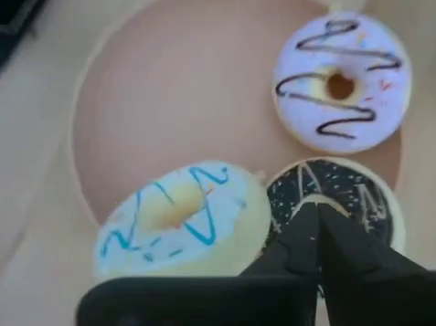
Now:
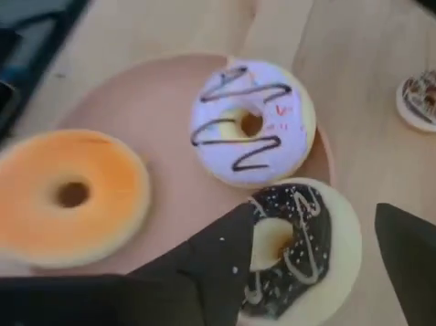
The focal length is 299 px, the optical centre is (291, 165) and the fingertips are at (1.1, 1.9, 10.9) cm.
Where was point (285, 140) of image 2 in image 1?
[380, 117]
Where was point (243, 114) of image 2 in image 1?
[333, 73]
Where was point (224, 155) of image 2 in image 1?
[310, 114]
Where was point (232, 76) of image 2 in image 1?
[338, 29]
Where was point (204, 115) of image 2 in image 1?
[296, 64]
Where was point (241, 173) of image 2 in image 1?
[325, 137]
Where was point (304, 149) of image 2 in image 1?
[392, 130]
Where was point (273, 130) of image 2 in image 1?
[371, 103]
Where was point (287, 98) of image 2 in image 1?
[395, 72]
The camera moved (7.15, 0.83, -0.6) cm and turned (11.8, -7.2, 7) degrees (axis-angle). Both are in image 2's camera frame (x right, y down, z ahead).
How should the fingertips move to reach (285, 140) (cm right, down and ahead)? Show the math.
In image 1: (380, 117)
Lens distortion: small
Corrected for the turn = (380, 117) rotated by (-11.8, 7.2, -7) degrees = (418, 165)
Parallax in x = 418 - 285 = 133 px
Pixels from centre = 418 - 291 = 127 px
Depth = (focal length * move right - pixels from centre * move ahead) / parallax = (299 * 7.15 - 127 * (-0.6)) / 133 = (2137.85 - (-76.2)) / 133 = 2214.05 / 133 = 16.6 cm
Right of the camera = (x - centre x) * depth / focal length = (285 - 291) * 16.6 / 299 = -0.3 cm
Down from the camera = (y - centre y) * depth / focal length = (140 - 165) * 16.6 / 299 = -1.4 cm
Offset = (right, down, depth) - fingertips = (-0.3, -1.4, 16.6) - (1.1, 1.9, 10.9) = (-1.4, -3.3, 5.7) cm
Between the fingers? no
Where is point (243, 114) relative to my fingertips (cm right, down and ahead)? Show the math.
In image 1: (333, 73)
Lens distortion: small
Corrected for the turn = (333, 73) rotated by (-11.8, 7.2, -7) degrees = (362, 129)
Parallax in x = 362 - 243 = 119 px
Pixels from centre = 362 - 291 = 71 px
Depth = (focal length * move right - pixels from centre * move ahead) / parallax = (299 * 7.15 - 71 * (-0.6)) / 119 = (2137.85 - (-42.6)) / 119 = 2180.45 / 119 = 18.3 cm
Right of the camera = (x - centre x) * depth / focal length = (243 - 291) * 18.3 / 299 = -2.9 cm
Down from the camera = (y - centre y) * depth / focal length = (114 - 165) * 18.3 / 299 = -3.1 cm
Offset = (right, down, depth) - fingertips = (-2.9, -3.1, 18.3) - (1.1, 1.9, 10.9) = (-4.0, -5.0, 7.4) cm
Between the fingers? no
